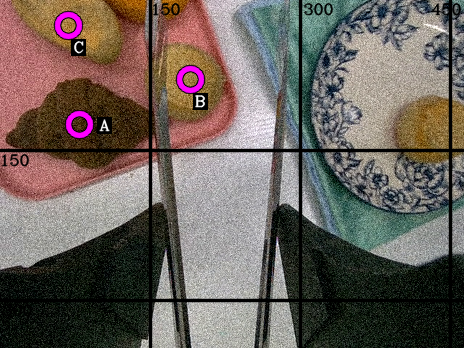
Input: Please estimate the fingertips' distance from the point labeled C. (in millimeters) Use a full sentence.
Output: Right now, the point labeled C is 183 millimetres from the gripper tips.
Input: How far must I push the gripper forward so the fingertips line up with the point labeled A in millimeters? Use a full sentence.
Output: Along where the gripper points, the separation between its tips and the point labeled A is 76 millimetres.
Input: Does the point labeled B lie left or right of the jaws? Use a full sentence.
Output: For alignment with the point labeled B, the direction of travel is left.
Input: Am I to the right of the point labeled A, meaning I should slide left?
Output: yes
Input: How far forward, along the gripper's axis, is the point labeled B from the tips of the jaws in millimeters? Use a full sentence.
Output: The gripper's remaining advance to be level with the point labeled B is 123 millimetres.
